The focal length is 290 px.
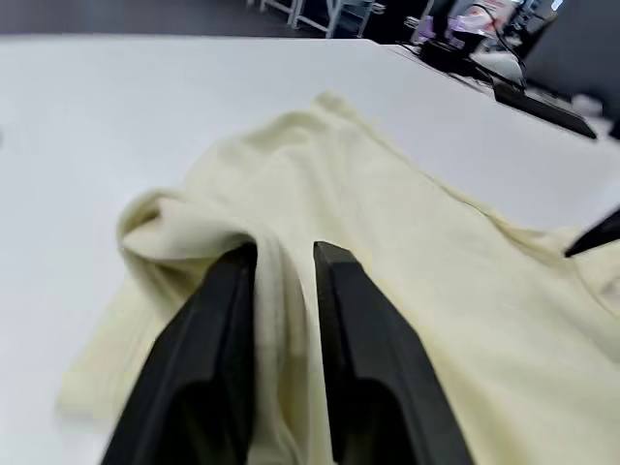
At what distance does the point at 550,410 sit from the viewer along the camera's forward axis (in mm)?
143

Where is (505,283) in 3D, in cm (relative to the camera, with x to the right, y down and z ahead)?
(13.4, 2.6, 20.3)

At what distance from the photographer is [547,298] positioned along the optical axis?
7.85 inches

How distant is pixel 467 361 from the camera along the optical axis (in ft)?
0.50

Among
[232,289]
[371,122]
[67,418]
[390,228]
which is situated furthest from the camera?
[371,122]

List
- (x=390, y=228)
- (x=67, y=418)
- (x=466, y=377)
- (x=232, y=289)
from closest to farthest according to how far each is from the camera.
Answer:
1. (x=232, y=289)
2. (x=67, y=418)
3. (x=466, y=377)
4. (x=390, y=228)

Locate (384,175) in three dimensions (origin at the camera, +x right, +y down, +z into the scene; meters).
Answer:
(0.068, -0.066, 0.274)

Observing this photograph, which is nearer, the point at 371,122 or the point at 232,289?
the point at 232,289

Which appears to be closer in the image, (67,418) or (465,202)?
(67,418)

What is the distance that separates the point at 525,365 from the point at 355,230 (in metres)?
0.12

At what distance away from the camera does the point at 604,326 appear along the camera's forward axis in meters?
0.19

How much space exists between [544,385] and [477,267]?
0.265ft

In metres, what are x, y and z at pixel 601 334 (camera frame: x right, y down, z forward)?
(0.184, 0.056, 0.185)

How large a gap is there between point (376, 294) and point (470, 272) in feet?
0.56

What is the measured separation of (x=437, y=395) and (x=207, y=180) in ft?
0.65

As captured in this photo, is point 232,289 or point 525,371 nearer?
point 232,289

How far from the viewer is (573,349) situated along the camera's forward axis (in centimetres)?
17.4

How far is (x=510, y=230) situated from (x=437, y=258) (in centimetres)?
9.1

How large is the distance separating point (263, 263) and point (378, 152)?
26.5 centimetres

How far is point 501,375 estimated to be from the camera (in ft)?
0.50

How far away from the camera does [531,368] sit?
0.16 metres

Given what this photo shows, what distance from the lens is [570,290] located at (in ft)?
0.69

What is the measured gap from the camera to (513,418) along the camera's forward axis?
13.5cm
